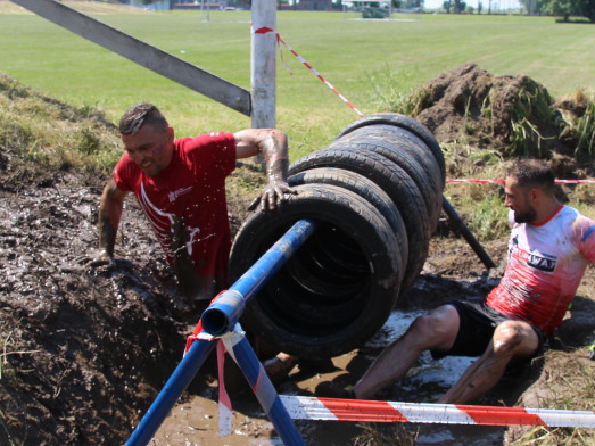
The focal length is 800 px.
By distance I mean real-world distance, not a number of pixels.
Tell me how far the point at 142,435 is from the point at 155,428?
7 cm

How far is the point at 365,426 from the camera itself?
4295mm

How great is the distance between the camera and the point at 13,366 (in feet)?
13.5

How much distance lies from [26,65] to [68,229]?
16804 mm

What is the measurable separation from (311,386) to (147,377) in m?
1.09

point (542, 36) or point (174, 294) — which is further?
point (542, 36)

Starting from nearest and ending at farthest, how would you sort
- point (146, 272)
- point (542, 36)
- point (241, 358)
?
point (241, 358)
point (146, 272)
point (542, 36)

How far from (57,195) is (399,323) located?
9.13 feet

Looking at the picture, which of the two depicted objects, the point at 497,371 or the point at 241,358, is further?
the point at 497,371

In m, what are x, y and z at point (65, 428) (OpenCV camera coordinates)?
(-1.20, 1.06, 4.12)

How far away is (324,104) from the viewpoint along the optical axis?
14.8 meters

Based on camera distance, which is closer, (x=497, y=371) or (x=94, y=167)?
(x=497, y=371)

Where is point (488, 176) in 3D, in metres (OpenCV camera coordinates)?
(2.15, -0.52, 8.96)

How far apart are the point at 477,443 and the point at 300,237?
149 centimetres

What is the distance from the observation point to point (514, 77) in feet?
32.3

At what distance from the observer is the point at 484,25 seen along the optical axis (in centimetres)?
6607

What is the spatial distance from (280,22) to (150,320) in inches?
2218

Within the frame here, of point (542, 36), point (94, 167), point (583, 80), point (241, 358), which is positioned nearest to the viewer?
point (241, 358)

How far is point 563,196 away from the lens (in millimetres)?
8687

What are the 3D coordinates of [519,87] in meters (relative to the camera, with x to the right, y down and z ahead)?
(2.65, -1.62, 9.51)

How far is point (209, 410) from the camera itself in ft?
15.5

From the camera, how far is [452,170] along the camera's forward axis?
9.25 meters

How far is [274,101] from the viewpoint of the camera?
7.95 metres
